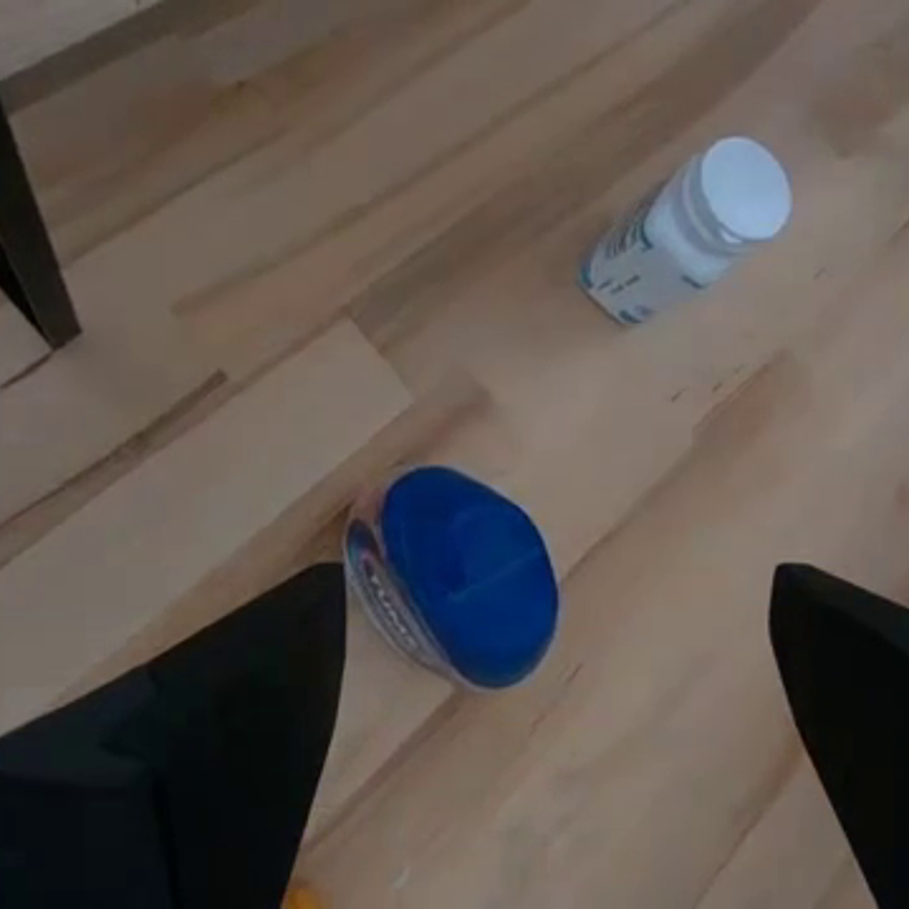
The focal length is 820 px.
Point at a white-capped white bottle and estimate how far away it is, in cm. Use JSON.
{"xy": [723, 205], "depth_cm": 28.3}
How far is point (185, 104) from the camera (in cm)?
30.3
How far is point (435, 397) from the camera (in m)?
0.324
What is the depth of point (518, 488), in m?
0.331
